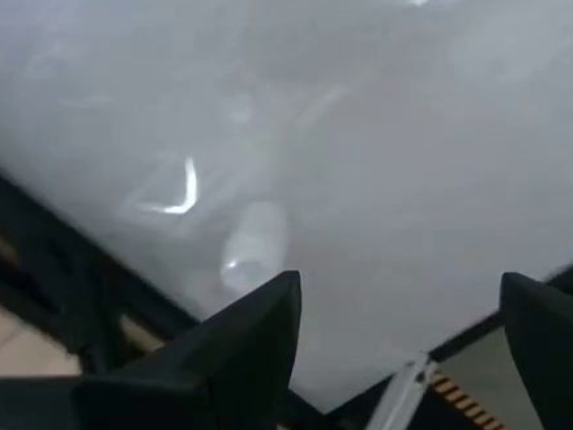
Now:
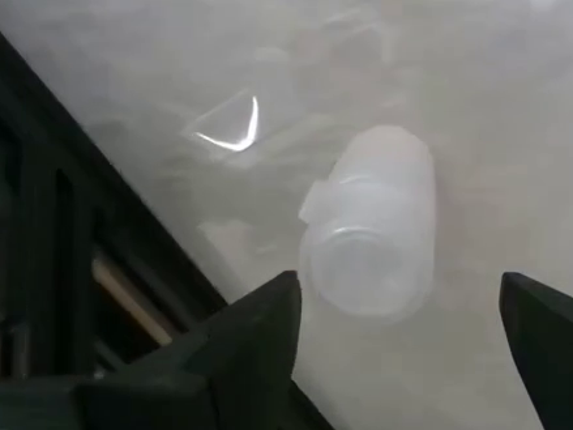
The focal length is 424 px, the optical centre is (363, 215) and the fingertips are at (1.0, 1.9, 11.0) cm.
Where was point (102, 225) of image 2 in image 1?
[116, 293]
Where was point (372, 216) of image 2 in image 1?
[251, 253]
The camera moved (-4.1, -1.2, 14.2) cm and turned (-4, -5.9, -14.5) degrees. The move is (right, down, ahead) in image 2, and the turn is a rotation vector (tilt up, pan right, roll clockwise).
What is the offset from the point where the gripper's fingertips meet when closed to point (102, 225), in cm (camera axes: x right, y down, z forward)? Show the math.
Same point in image 1: (116, 293)
Lens distortion: small
Corrected for the turn = (116, 293) rotated by (4, 5.9, 14.5) degrees = (165, 205)
Disparity in x = 165 - 102 = 63 px
Pixels from centre = 165 - 363 = -198 px
Depth = (focal length * move right - pixels from centre * move ahead) / disparity = (424 * (-4.1) - (-198) * 14.2) / 63 = (-1738.4 - (-2811.6)) / 63 = 1073.2 / 63 = 17.0 cm
Right of the camera = (x - centre x) * depth / focal length = (102 - 363) * 17.0 / 424 = -10.5 cm
Down from the camera = (y - centre y) * depth / focal length = (225 - 215) * 17.0 / 424 = 0.4 cm
Offset = (right, down, depth) - fingertips = (-10.5, 0.4, 17.0) - (1.0, 1.9, 11.0) = (-11.5, -1.5, 6.0) cm
Between the fingers? no
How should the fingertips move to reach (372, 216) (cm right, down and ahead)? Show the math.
Same point in image 1: (251, 253)
Lens distortion: small
Corrected for the turn = (251, 253) rotated by (4, 5.9, 14.5) degrees = (294, 200)
Disparity in x = 294 - 372 = -78 px
Pixels from centre = 294 - 363 = -69 px
Depth = (focal length * move right - pixels from centre * move ahead) / disparity = (424 * (-4.1) - (-69) * 14.2) / (-78) = (-1738.4 - (-979.8)) / (-78) = -758.6 / (-78) = 9.7 cm
Right of the camera = (x - centre x) * depth / focal length = (372 - 363) * 9.7 / 424 = 0.2 cm
Down from the camera = (y - centre y) * depth / focal length = (216 - 215) * 9.7 / 424 = 0.0 cm
Offset = (right, down, depth) - fingertips = (0.2, 0.0, 9.7) - (1.0, 1.9, 11.0) = (-0.8, -1.9, -1.3) cm
Between the fingers? no
